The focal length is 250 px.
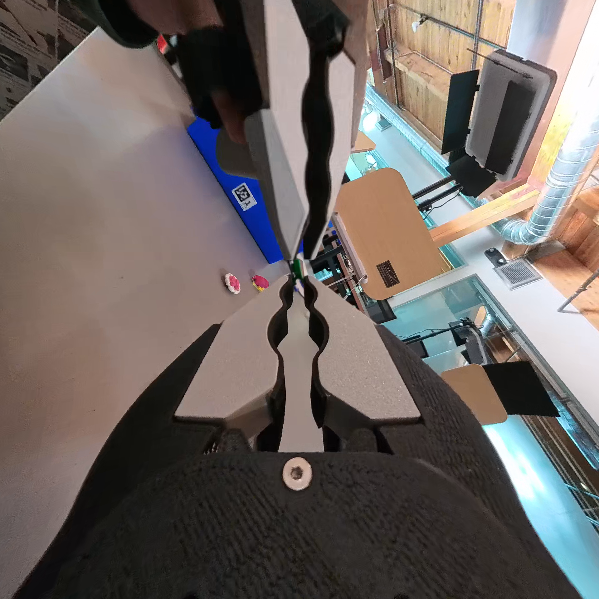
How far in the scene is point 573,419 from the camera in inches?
114.61

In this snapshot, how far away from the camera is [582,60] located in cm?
182.0

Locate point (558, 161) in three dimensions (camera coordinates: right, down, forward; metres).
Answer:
(2.082, -1.112, 2.020)

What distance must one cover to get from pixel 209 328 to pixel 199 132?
44.2 centimetres

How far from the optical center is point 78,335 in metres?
0.144

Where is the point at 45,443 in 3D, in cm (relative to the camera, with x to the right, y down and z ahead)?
(-11.5, 6.5, 11.4)

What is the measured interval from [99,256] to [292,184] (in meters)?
0.154

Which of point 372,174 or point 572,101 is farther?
point 572,101

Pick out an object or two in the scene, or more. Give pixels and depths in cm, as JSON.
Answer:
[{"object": "blue bin", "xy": [226, 184], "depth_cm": 44.6}]

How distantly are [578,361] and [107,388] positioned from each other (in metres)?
4.419

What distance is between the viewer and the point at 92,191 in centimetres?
19.4

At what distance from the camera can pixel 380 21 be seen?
4.683 m

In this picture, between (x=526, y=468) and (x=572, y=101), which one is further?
(x=526, y=468)

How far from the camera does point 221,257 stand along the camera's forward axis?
0.339 meters

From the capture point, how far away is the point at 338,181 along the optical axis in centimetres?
13.6

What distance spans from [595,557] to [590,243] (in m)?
3.264

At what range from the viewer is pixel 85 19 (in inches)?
19.69

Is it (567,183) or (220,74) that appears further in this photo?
(567,183)
